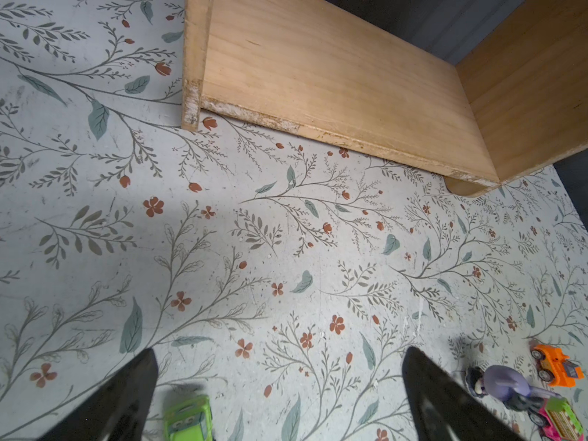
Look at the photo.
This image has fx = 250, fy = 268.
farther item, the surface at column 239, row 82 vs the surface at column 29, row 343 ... the surface at column 239, row 82
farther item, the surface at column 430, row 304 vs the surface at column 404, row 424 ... the surface at column 430, row 304
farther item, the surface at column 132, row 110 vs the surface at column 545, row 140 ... the surface at column 545, row 140
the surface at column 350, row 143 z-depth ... 25 cm
